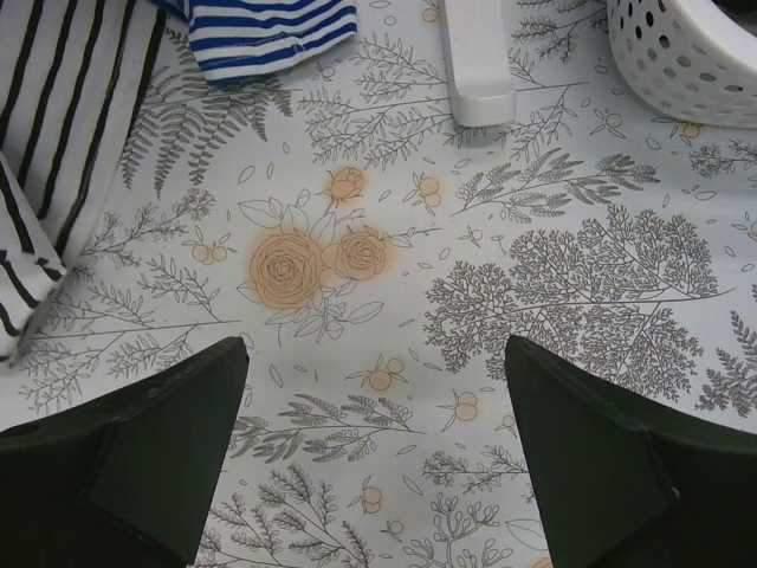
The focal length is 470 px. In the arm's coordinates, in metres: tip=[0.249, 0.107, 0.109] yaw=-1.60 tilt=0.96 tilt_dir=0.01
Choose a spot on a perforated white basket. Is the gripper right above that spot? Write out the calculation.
Perforated white basket: at (681, 53)
Where the gripper would land: (387, 342)
Offset right in the image ~ 0.123 m
Offset up in the image ~ 0.118 m
Image right, in the arm's axes = (cos(yaw), sin(yaw)) = (cos(-1.60), sin(-1.60)) = (-0.029, -1.000)
Image up, in the arm's axes = (-sin(yaw), cos(yaw)) = (1.000, -0.029)
Move = offset right * image right + offset up * image up = 0.123 * (-0.029, -1.000) + 0.118 * (1.000, -0.029) = (0.114, -0.126) m
New position = tip + move = (0.249, 0.107) + (0.114, -0.126) = (0.363, -0.019) m
Distance to move = sqrt(0.114**2 + (-0.126)**2) = 0.170 m
Lined up (within 0.02 m)? 0.170 >= 0.02, so no
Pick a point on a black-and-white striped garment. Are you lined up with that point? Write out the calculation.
Black-and-white striped garment: at (32, 271)
Where the gripper would land: (387, 342)
Offset right in the image ~ -0.184 m
Offset up in the image ~ 0.037 m
Image right, in the arm's axes = (cos(yaw), sin(yaw)) = (cos(-1.60), sin(-1.60)) = (-0.029, -1.000)
Image up, in the arm's axes = (-sin(yaw), cos(yaw)) = (1.000, -0.029)
Move = offset right * image right + offset up * image up = -0.184 * (-0.029, -1.000) + 0.037 * (1.000, -0.029) = (0.042, 0.183) m
New position = tip + move = (0.249, 0.107) + (0.042, 0.183) = (0.291, 0.290) m
Distance to move = sqrt(0.042**2 + 0.183**2) = 0.188 m
Lined up (within 0.02 m)? 0.188 >= 0.02, so no
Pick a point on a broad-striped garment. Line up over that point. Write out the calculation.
Broad-striped garment: at (240, 38)
Where the gripper would land: (387, 342)
Offset right in the image ~ -0.077 m
Offset up in the image ~ 0.160 m
Image right, in the arm's axes = (cos(yaw), sin(yaw)) = (cos(-1.60), sin(-1.60)) = (-0.029, -1.000)
Image up, in the arm's axes = (-sin(yaw), cos(yaw)) = (1.000, -0.029)
Move = offset right * image right + offset up * image up = -0.077 * (-0.029, -1.000) + 0.160 * (1.000, -0.029) = (0.162, 0.072) m
New position = tip + move = (0.249, 0.107) + (0.162, 0.072) = (0.411, 0.179) m
Distance to move = sqrt(0.162**2 + 0.072**2) = 0.177 m
Lined up before moving (within 0.02 m)? 0.177 >= 0.02, so no
